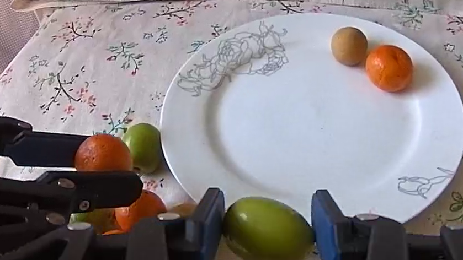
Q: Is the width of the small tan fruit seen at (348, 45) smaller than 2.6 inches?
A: Yes.
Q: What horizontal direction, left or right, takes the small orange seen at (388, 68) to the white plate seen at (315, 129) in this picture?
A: Left.
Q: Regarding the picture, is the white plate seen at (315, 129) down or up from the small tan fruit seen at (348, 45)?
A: Down.
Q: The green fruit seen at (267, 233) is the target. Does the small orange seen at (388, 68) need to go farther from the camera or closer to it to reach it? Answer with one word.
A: Closer.
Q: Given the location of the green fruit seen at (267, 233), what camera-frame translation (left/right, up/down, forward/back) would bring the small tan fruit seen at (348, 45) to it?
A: Left by 2.3 inches; down by 3.3 inches; back by 6.5 inches.
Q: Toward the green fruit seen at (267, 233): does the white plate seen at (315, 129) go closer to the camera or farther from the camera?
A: Closer.
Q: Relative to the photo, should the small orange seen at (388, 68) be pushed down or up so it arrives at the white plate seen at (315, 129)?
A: Down.
